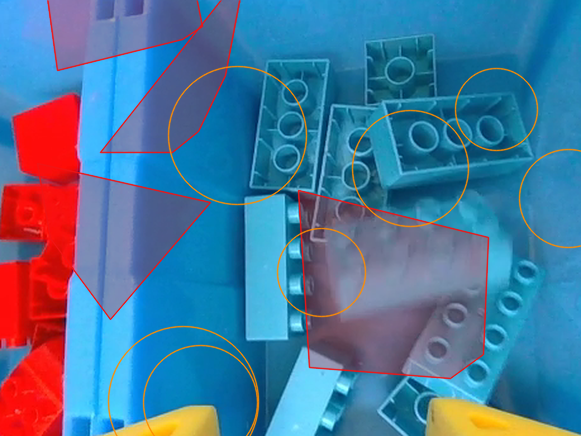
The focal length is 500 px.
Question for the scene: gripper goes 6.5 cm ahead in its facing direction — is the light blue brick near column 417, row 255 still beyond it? Yes
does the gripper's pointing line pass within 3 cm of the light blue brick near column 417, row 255 No
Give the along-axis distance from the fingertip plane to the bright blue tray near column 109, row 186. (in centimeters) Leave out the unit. 7.3
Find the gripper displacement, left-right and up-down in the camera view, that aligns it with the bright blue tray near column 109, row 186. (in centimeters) left by 6.4; up by 2.2
